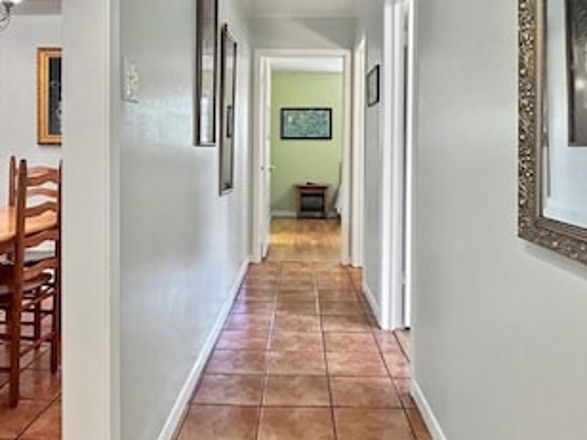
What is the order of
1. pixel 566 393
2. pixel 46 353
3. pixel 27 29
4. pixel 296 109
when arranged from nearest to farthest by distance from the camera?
pixel 566 393 → pixel 46 353 → pixel 27 29 → pixel 296 109

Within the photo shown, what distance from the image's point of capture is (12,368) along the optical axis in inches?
101

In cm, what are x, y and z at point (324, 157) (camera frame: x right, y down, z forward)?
(50, -105, 977)

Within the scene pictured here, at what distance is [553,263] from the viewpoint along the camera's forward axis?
1283 millimetres

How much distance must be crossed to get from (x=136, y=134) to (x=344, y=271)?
4002mm

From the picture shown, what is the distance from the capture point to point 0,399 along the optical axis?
2.68 m

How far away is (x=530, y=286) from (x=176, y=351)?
1.49 m

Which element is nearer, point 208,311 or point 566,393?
point 566,393

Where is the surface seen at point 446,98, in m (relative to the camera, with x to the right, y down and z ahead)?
(0.53, -0.43, 2.09)

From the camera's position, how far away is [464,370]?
6.41 ft

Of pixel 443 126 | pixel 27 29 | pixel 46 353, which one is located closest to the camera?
pixel 443 126

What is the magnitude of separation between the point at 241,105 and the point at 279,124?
489 centimetres

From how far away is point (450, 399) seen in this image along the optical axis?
2120 millimetres

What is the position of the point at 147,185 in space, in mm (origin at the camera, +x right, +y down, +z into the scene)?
(-470, -114, 1905)

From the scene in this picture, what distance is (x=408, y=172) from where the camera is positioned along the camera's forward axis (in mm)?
3557

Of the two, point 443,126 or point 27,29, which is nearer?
point 443,126

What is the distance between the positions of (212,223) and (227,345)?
696 mm

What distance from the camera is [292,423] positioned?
2.48m

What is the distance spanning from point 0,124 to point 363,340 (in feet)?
11.5

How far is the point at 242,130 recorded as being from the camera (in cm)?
500

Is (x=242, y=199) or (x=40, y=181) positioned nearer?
(x=40, y=181)

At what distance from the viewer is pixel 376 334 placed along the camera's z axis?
3704 millimetres

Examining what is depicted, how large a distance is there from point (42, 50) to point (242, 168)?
192 centimetres
